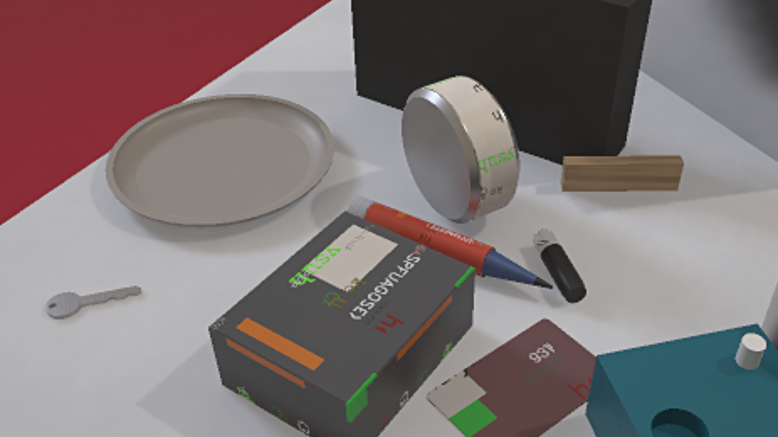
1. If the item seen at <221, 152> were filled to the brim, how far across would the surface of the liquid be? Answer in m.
roughly 0.14 m
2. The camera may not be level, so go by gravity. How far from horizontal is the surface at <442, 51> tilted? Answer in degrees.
roughly 90°
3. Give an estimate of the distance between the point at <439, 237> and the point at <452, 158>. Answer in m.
roughly 0.05 m
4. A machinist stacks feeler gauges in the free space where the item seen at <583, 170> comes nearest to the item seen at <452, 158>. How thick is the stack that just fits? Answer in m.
roughly 0.05 m
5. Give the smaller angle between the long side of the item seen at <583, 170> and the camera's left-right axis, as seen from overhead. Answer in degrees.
roughly 1°
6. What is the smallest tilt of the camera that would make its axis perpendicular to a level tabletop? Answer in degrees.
roughly 51°
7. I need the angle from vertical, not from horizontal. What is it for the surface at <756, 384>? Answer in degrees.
roughly 90°
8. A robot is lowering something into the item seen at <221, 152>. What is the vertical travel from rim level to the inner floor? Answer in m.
roughly 0.01 m
